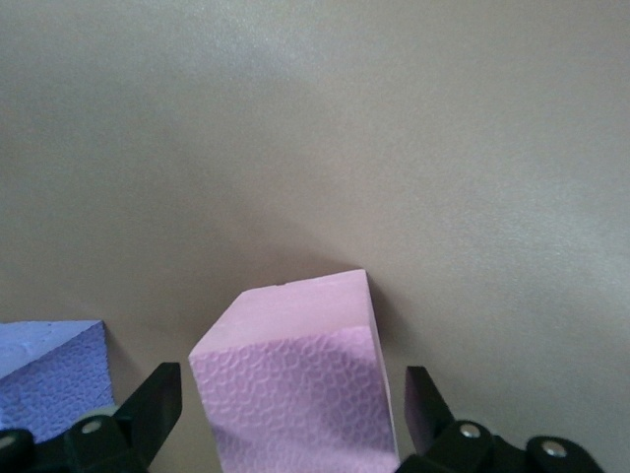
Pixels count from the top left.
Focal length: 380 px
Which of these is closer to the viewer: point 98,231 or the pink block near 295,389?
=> pink block near 295,389
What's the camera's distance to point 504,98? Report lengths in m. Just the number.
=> 0.156
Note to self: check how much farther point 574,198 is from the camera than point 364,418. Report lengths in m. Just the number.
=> 0.042
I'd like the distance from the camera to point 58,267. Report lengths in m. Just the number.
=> 0.188
